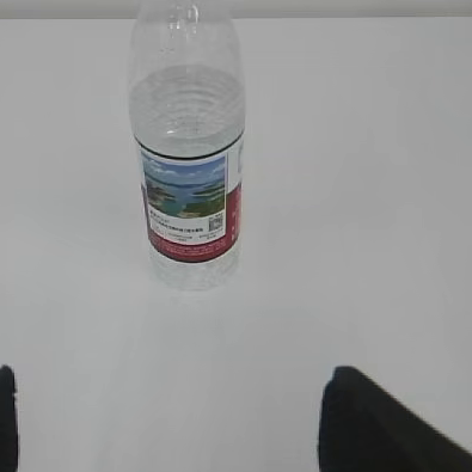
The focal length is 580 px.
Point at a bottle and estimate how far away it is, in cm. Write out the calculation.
Location: (187, 78)
Edges: (136, 145), (243, 145)
Size in pixels = 243 − 136 = 107 px
Physical size ≈ 5.8 cm
Depth = focal length × physical size / size in pixels = 580 × 5.8 / 107 = 31.4 cm
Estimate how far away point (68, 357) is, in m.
0.379
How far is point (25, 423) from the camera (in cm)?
35.3
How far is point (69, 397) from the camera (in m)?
0.362
